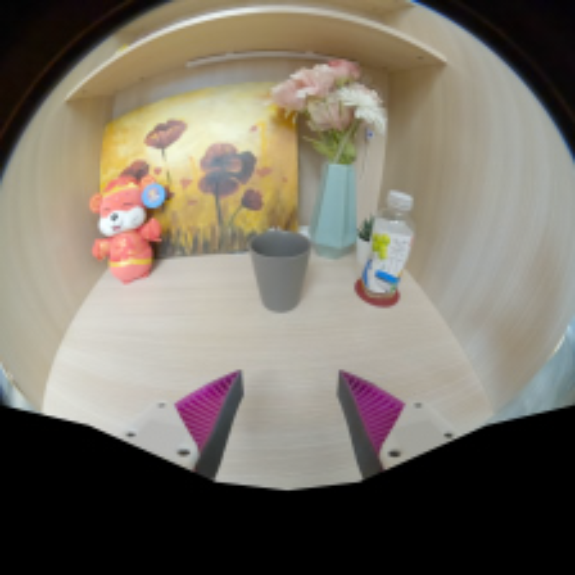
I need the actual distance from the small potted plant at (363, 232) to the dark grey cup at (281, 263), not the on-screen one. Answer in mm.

About 246 millimeters.

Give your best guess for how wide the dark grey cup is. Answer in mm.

About 66 millimeters.

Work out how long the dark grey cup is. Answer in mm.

About 122 millimeters.

